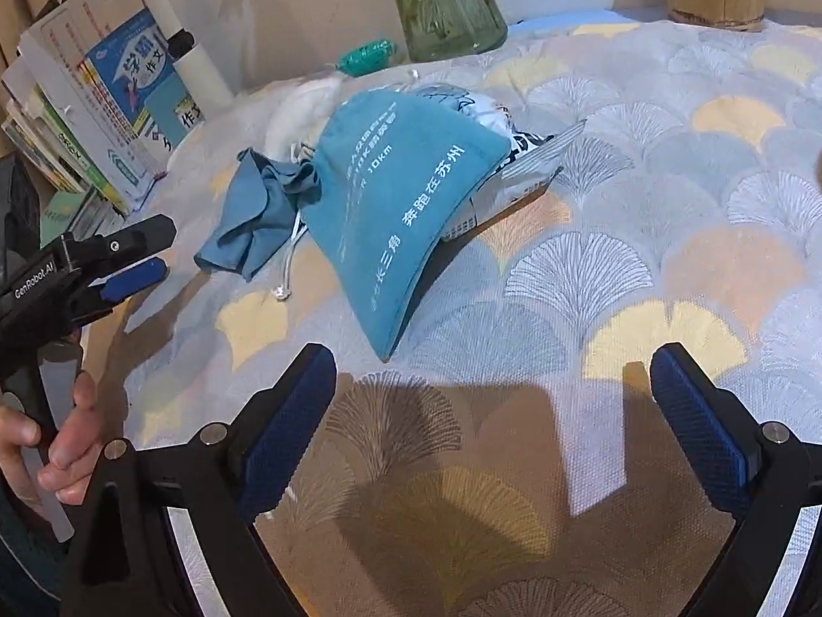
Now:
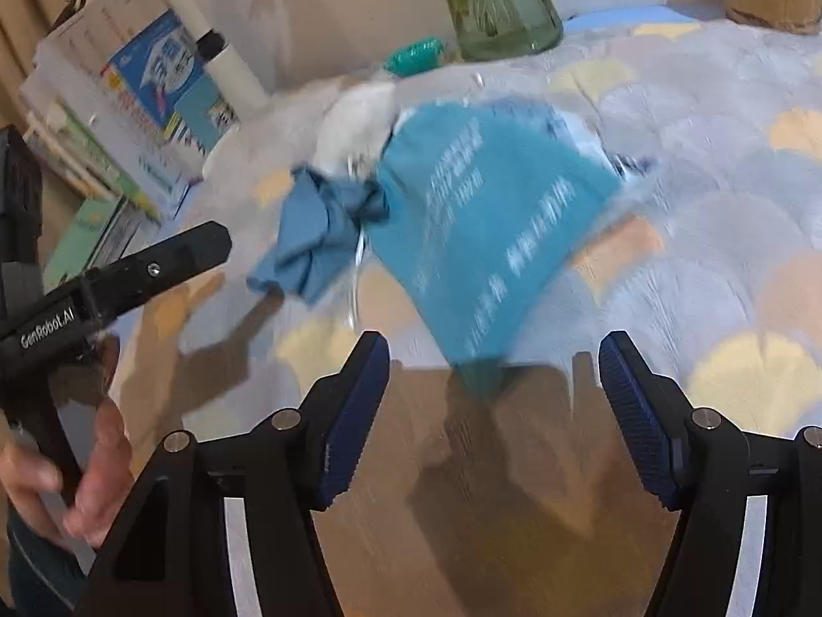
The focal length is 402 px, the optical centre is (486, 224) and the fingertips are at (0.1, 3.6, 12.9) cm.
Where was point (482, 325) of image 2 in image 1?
[381, 280]
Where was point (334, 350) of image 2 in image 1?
[264, 316]
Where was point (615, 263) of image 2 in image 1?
[523, 235]
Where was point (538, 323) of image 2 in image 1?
[444, 289]
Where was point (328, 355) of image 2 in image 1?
[258, 320]
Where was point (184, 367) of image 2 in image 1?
[138, 339]
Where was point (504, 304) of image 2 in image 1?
[398, 256]
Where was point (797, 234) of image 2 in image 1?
[714, 208]
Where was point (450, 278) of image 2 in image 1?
[361, 243]
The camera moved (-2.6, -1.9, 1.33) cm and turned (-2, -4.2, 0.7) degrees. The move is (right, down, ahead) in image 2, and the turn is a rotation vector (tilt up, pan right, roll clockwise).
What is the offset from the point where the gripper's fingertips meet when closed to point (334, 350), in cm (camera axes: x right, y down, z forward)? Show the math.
Same point in image 1: (264, 316)
Lens distortion: large, but it has little effect on this depth
Without the rotation = (264, 316) rotated by (2, 4.2, -0.7) degrees = (303, 301)
Disparity in y = 301 - 350 = -49 px
Pixels from centre = 301 - 224 = 77 px
Depth = (focal length * move down - pixels from centre * move ahead) / disparity = (402 * (-1.9) - 77 * 1.33) / (-49) = (-763.8 - 102.41) / (-49) = -866.21 / (-49) = 17.7 cm
Right of the camera ≈ -7.3 cm
Down from the camera ≈ 6.1 cm
Offset = (right, down, depth) - fingertips = (-7.3, 6.1, 17.7) - (0.1, 3.6, 12.9) = (-7.4, 2.5, 4.8) cm
Between the fingers? no
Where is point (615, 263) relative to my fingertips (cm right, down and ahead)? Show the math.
Same point in image 1: (523, 235)
Lens distortion: too large to triangulate
Estimated depth ≈ 16.9 cm
Right of the camera ≈ 5.7 cm
Down from the camera ≈ 1.7 cm
Offset = (right, down, depth) - fingertips = (5.7, 1.7, 16.9) - (0.1, 3.6, 12.9) = (5.6, -1.9, 4.0) cm
Between the fingers? no
